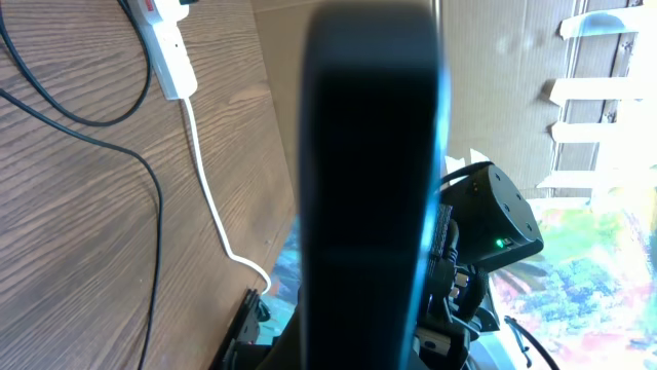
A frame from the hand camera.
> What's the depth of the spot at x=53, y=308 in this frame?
Roughly 31.6 centimetres
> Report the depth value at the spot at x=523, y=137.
Roughly 89.2 centimetres
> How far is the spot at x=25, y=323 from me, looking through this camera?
Roughly 29.2 centimetres
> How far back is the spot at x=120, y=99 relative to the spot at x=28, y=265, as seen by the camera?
Roughly 11.3 centimetres
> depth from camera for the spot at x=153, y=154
Roughly 45.9 centimetres
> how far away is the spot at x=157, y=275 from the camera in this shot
Roughly 45.2 centimetres
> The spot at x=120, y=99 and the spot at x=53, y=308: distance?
Roughly 24.4 centimetres
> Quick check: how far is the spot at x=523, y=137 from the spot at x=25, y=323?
Roughly 102.3 centimetres
